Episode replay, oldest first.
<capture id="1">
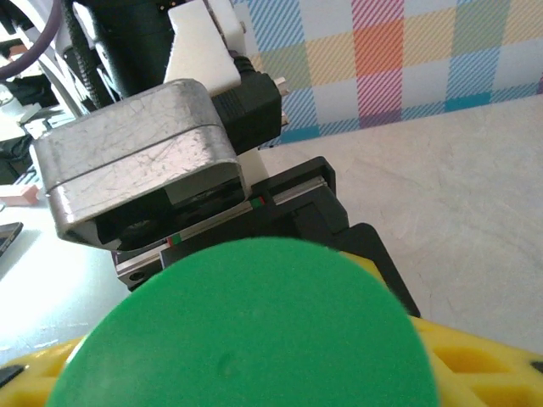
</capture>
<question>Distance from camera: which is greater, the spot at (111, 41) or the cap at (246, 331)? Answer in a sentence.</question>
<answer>Given the spot at (111, 41) and the cap at (246, 331), the farther one from the lens is the spot at (111, 41).</answer>
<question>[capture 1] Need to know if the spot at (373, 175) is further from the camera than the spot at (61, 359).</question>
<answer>Yes</answer>
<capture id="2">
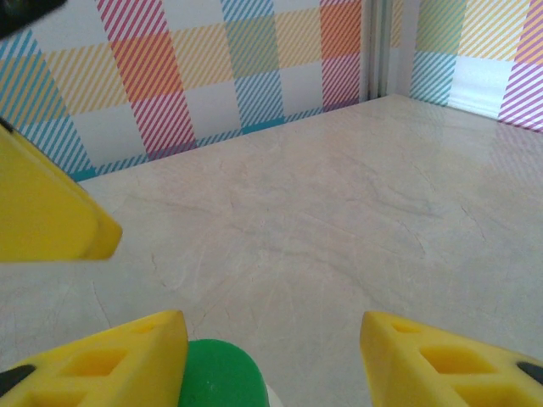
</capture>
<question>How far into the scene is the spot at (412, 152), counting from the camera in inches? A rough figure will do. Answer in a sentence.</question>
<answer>Relative to the camera, the spot at (412, 152) sits at a depth of 17 inches.</answer>
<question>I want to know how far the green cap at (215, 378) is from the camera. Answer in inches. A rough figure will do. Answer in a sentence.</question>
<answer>The estimated depth of the green cap at (215, 378) from the camera is 4 inches.</answer>
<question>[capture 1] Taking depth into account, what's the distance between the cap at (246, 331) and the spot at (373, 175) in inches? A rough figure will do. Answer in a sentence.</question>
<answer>The distance from the cap at (246, 331) to the spot at (373, 175) is 21 inches.</answer>
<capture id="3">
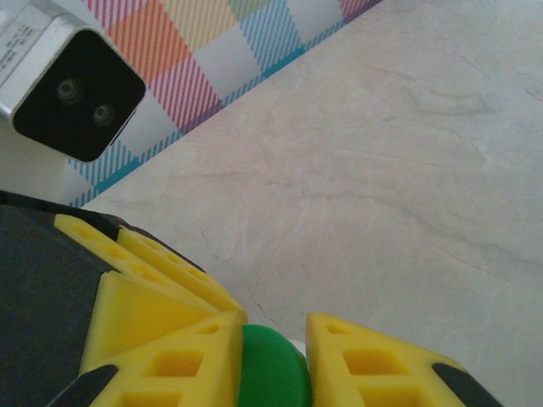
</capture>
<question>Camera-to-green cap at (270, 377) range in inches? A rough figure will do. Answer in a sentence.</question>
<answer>The depth of the green cap at (270, 377) is 3 inches.</answer>
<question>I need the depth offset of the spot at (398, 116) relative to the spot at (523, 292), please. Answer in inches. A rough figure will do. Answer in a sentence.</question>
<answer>Taking the spot at (523, 292) as the reference, the spot at (398, 116) is farther away by 6 inches.</answer>
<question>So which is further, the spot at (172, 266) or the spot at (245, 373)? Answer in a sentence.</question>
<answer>Comparing the spot at (245, 373) and the spot at (172, 266), the more distant object is the spot at (172, 266).</answer>
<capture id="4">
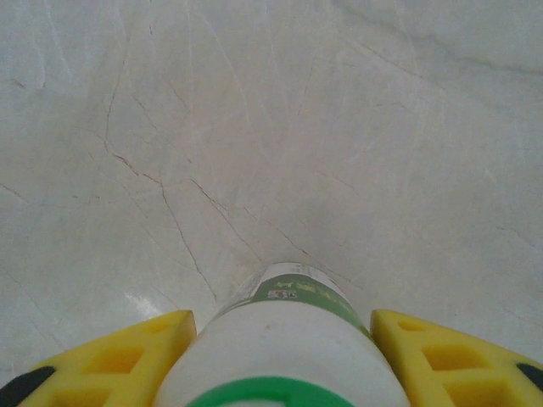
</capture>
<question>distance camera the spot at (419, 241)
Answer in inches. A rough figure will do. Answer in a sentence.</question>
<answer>The camera is separated from the spot at (419, 241) by 6 inches.</answer>
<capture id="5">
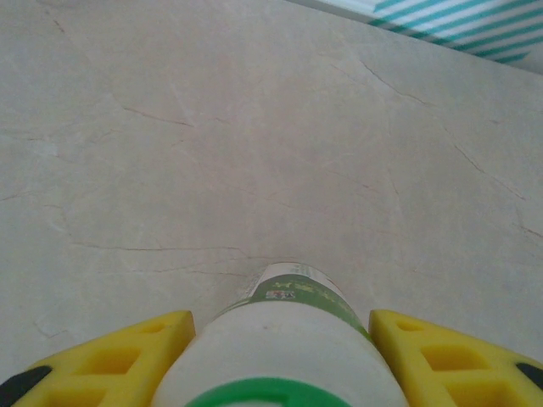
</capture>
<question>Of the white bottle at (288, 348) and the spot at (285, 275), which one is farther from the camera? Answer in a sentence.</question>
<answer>Out of the spot at (285, 275) and the white bottle at (288, 348), the one further from the camera is the spot at (285, 275).</answer>
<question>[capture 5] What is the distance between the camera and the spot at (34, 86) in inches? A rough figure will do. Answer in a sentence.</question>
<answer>The spot at (34, 86) appears at a camera distance of 7 inches.</answer>
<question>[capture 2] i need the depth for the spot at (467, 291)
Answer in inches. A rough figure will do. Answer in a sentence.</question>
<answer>The range from the camera to the spot at (467, 291) is 9 inches.</answer>
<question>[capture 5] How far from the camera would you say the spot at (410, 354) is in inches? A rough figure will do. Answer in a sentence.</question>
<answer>From the look of it, the spot at (410, 354) is 3 inches from the camera.</answer>
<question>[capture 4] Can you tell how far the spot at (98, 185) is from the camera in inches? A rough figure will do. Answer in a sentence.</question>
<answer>The distance between the lens and the spot at (98, 185) is 6 inches.</answer>
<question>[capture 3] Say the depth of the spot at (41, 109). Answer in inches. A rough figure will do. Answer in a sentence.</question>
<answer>The distance between the lens and the spot at (41, 109) is 4 inches.</answer>
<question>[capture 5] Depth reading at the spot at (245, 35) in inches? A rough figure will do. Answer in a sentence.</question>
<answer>The camera's distance to the spot at (245, 35) comes out to 7 inches.</answer>
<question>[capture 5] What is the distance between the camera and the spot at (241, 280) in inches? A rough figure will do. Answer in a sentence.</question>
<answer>The spot at (241, 280) sits 6 inches from the camera.</answer>
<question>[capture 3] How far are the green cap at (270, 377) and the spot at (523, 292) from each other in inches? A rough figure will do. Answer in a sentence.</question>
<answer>From the green cap at (270, 377) to the spot at (523, 292) it is 6 inches.</answer>
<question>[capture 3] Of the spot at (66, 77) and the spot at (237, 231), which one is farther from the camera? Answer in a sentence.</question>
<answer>Between the spot at (237, 231) and the spot at (66, 77), the greater distance from the camera belongs to the spot at (237, 231).</answer>
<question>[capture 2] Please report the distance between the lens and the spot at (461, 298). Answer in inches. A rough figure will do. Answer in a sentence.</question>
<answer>Seen from the camera, the spot at (461, 298) lies at a depth of 9 inches.</answer>
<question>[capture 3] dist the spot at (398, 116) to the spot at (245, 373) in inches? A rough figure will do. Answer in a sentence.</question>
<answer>The real-world distance between the spot at (398, 116) and the spot at (245, 373) is approximately 11 inches.</answer>
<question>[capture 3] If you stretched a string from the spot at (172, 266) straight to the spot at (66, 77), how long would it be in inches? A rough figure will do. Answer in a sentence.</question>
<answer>The spot at (66, 77) lies at a distance from the spot at (172, 266) of about 3 inches.</answer>
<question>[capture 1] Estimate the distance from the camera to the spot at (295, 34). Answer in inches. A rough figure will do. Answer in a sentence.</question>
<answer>The distance between the lens and the spot at (295, 34) is 24 inches.</answer>
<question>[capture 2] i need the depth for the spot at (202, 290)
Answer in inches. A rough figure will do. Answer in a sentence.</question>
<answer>In camera coordinates, the spot at (202, 290) has a depth of 11 inches.</answer>
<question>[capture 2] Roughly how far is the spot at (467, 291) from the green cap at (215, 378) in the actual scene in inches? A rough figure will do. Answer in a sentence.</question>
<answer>The estimated distance from the green cap at (215, 378) to the spot at (467, 291) is 8 inches.</answer>
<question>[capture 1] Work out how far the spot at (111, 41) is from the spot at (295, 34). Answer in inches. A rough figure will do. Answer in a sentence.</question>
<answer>The real-world distance between the spot at (111, 41) and the spot at (295, 34) is approximately 21 inches.</answer>
